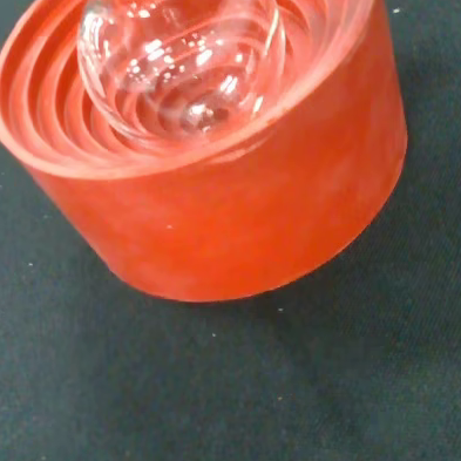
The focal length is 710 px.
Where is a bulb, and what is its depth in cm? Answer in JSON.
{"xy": [180, 49], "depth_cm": 16.0}
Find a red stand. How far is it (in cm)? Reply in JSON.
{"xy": [253, 215], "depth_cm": 15.2}
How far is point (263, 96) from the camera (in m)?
0.161
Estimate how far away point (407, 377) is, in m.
0.149
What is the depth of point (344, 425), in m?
0.149
